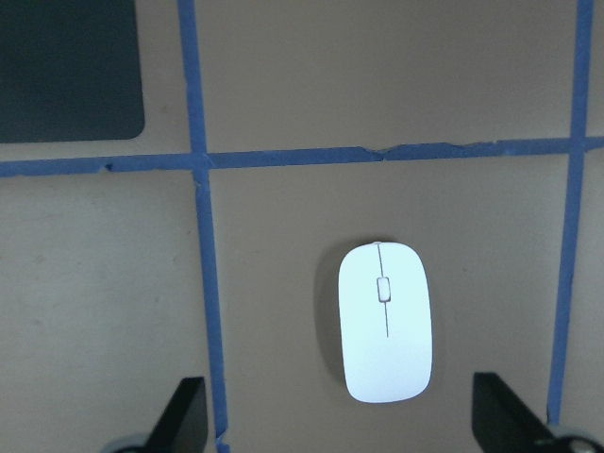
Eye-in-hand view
What's the depth to the spot at x=338, y=234? A rough figure will do. ~29 centimetres
How far does the spot at x=204, y=74 lie from the point of view of this shot? A rough figure will do. ~27 centimetres
Looking at this photo, what's the depth of the spot at x=310, y=388? A rough figure will do. ~31 centimetres
At what distance from the camera does the spot at x=144, y=196 appear? A rough figure will do. ~28 centimetres
Please report the distance between the lens and the spot at x=424, y=369. A rough figure will do. ~28 centimetres
